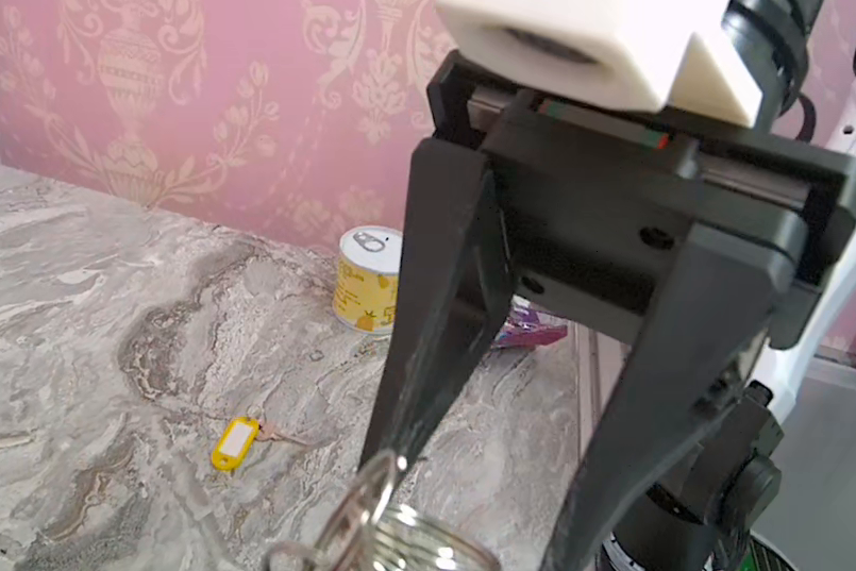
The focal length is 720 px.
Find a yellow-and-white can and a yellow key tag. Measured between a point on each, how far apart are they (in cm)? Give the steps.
Yellow-and-white can: at (370, 249), depth: about 64.6 cm
Yellow key tag: at (242, 431), depth: about 52.5 cm
Gap in the image plane: about 15.1 cm
Depth gap = 64.6 - 52.5 = 12.1 cm
Total distance = sqrt(gap in the image plane^2 + depth gap^2) = sqrt(15.1^2 + 12.1^2) = 19.3 cm
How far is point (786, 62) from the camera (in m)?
0.186
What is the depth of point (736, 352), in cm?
14.0
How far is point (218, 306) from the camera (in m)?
0.649
